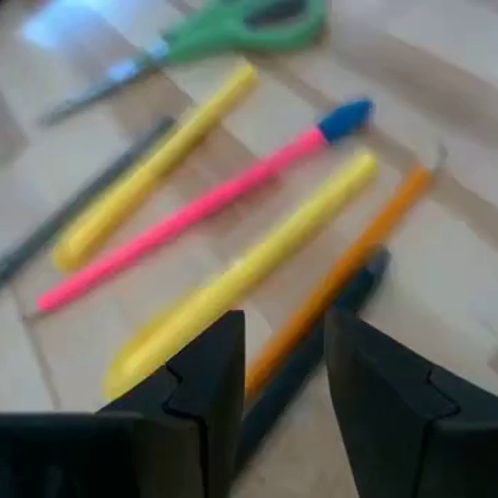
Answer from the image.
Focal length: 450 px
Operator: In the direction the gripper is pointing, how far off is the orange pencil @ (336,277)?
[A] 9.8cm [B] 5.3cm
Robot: B
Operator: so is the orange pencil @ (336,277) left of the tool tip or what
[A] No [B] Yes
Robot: A
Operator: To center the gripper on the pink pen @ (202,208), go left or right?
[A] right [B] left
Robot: B
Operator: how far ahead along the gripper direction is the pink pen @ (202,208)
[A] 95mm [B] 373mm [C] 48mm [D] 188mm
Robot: A
